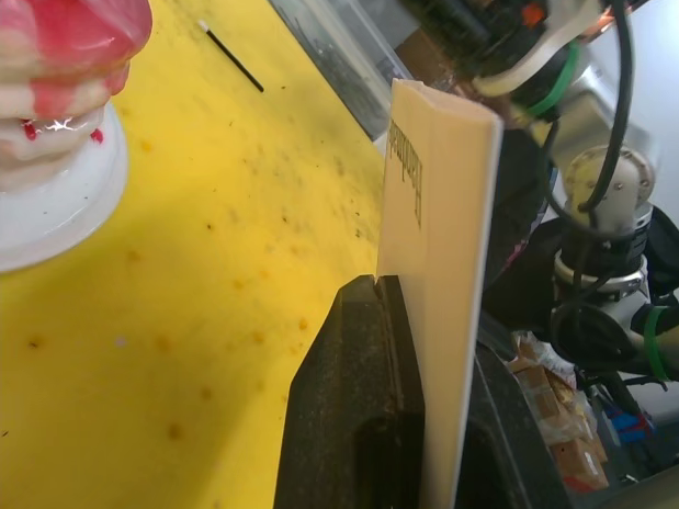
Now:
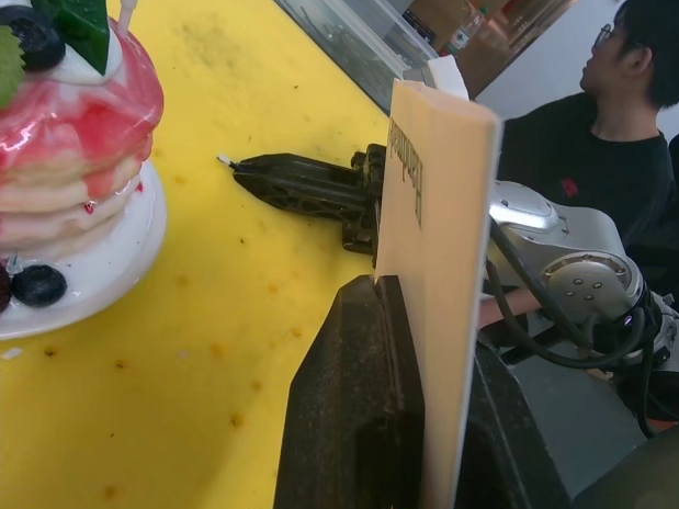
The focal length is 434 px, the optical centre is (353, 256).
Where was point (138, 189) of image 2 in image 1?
[97, 138]
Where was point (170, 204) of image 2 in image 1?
[132, 169]
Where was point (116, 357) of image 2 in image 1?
[32, 332]
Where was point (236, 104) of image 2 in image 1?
[220, 87]
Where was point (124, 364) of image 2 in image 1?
[40, 344]
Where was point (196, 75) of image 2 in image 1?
[181, 47]
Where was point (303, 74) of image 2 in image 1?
[291, 78]
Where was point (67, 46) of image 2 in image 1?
out of view
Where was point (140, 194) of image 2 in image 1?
[98, 145]
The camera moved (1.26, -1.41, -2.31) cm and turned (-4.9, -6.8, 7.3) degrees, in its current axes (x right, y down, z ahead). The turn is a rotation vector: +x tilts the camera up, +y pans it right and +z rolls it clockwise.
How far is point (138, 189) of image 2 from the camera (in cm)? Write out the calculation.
Match in image 1: (97, 138)
Lens distortion: small
Corrected for the turn = (97, 138) rotated by (4.9, 6.8, -7.3) degrees = (143, 135)
Parallax in y = 135 − 189 = -54 px
Pixels from centre = 135 − 256 = -121 px
Depth = (focal length × move down − pixels from centre × move ahead) ÷ parallax = (434 × (-1.41) − (-121) × (-2.31)) ÷ (-54) = (-611.94 − 279.51) ÷ (-54) = -891.45 ÷ (-54) = 16.5 cm
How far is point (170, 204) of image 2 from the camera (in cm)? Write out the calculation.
Match in image 1: (132, 169)
Lens distortion: small
Corrected for the turn = (132, 169) rotated by (4.9, 6.8, -7.3) degrees = (179, 160)
Parallax in y = 160 − 204 = -44 px
Pixels from centre = 160 − 256 = -96 px
Depth = (focal length × move down − pixels from centre × move ahead) ÷ parallax = (434 × (-1.41) − (-96) × (-2.31)) ÷ (-44) = (-611.94 − 221.76) ÷ (-44) = -833.7 ÷ (-44) = 18.9 cm
